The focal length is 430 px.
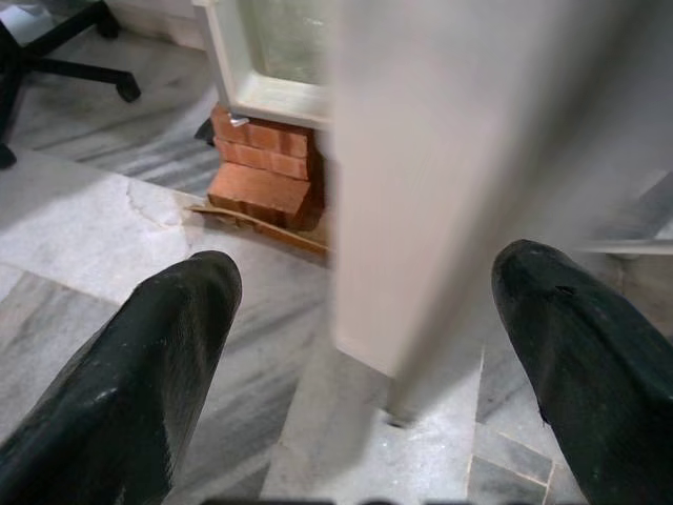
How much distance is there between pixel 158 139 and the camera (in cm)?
107.7

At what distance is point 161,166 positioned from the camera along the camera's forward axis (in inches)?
40.70

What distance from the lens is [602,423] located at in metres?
0.064

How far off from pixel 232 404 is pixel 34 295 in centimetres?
48.7

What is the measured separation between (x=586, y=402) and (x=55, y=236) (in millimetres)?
1101

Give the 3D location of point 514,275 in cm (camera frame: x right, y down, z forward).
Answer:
(3.6, 0.5, 8.9)

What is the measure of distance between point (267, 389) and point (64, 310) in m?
0.451

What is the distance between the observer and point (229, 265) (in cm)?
9.9

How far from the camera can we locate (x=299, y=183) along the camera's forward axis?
932 millimetres

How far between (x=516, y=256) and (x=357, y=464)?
2.375 ft

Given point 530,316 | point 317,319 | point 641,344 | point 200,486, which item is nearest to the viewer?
point 641,344

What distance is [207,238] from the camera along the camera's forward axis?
94.0cm

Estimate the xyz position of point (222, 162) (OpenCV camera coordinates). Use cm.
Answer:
(-29.2, -21.9, 104.4)

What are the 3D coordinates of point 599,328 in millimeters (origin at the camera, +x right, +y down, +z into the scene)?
(39, 12, 64)

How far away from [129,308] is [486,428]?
2.622 feet

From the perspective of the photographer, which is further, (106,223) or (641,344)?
(106,223)

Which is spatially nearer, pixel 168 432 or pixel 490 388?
pixel 168 432

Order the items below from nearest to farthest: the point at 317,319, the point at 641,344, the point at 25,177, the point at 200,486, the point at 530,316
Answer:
1. the point at 641,344
2. the point at 530,316
3. the point at 200,486
4. the point at 317,319
5. the point at 25,177

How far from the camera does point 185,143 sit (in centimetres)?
107.1

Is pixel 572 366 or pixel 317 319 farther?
pixel 317 319

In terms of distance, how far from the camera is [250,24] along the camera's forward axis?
0.752 m

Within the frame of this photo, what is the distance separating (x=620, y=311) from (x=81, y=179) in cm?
117.0

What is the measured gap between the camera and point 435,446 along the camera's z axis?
2.405 feet
